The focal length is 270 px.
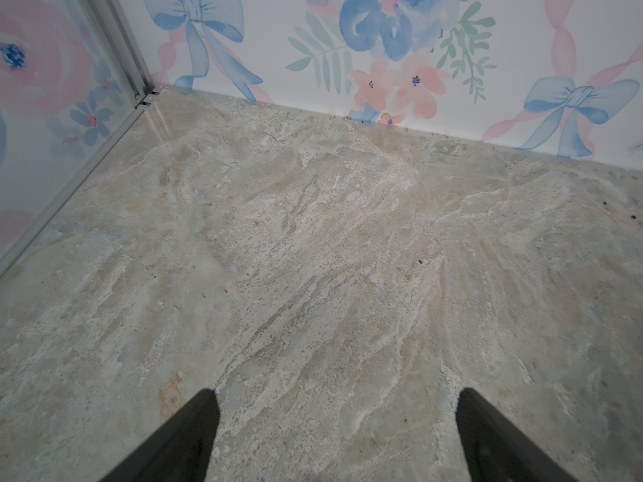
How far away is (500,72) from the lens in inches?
14.75

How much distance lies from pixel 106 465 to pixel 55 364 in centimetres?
9.5

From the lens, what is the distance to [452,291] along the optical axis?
11.25 inches

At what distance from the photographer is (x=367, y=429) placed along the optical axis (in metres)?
0.217

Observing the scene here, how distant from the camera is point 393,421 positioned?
0.221m

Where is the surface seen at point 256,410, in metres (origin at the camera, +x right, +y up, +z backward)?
(-0.052, -0.131, -0.224)

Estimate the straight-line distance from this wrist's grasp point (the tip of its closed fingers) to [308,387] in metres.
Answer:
0.156

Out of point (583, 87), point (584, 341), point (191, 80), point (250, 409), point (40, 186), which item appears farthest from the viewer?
point (191, 80)

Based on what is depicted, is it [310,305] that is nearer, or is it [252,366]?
[252,366]

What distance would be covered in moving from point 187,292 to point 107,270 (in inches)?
3.44

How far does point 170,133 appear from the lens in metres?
0.400

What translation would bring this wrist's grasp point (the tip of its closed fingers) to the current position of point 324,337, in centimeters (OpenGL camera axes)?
(-0.2, -3.4, -16.3)

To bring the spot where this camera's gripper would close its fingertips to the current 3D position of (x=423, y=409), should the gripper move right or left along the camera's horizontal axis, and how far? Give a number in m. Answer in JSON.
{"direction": "right", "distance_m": 0.082}

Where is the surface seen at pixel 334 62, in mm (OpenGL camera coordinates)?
(20, 249, -407)

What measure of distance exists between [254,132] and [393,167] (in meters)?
0.209

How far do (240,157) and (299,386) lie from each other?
28.3 cm

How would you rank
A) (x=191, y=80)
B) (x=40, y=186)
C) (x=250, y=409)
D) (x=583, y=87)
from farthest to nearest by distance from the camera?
(x=191, y=80) > (x=583, y=87) > (x=40, y=186) > (x=250, y=409)

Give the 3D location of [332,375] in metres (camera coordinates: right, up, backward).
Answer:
(0.010, -0.113, -0.239)

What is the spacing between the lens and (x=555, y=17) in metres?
0.322

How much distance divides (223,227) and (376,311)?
0.194 m

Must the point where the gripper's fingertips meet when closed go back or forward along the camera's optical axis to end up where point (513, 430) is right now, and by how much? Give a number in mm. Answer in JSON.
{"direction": "back", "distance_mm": 26}

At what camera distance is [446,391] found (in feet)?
0.764

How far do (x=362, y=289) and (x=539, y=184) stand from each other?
1.061ft

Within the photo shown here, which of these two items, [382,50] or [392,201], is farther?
[382,50]

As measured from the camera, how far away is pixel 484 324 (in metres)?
0.267

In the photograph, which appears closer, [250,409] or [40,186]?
[250,409]

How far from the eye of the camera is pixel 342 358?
24.6 centimetres
